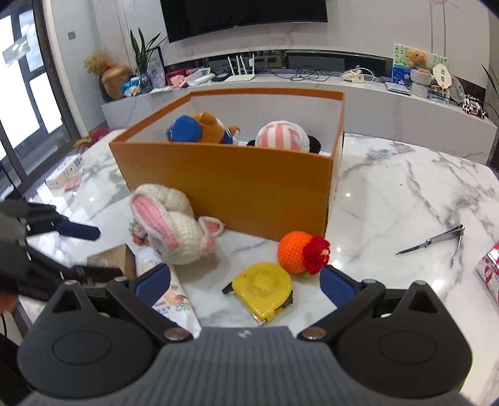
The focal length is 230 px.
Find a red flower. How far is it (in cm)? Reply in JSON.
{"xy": [316, 251], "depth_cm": 20.2}
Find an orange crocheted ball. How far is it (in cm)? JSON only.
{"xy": [290, 248], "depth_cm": 21.7}
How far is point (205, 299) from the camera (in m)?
0.228
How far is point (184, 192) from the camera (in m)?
0.280
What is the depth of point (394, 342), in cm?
4.4
